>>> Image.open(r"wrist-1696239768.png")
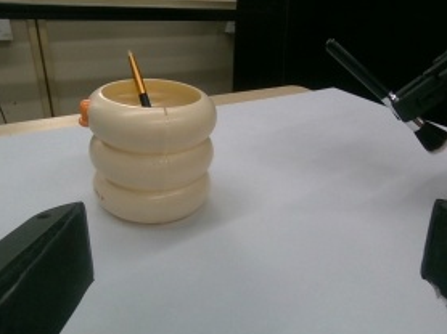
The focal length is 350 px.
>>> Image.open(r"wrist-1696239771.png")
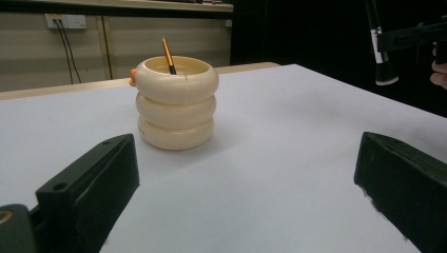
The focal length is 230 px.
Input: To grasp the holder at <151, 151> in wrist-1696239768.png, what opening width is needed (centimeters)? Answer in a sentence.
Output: I'd estimate 9.8 cm.
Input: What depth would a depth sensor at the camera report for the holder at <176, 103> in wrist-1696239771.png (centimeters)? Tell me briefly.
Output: Somewhere near 25.5 cm.
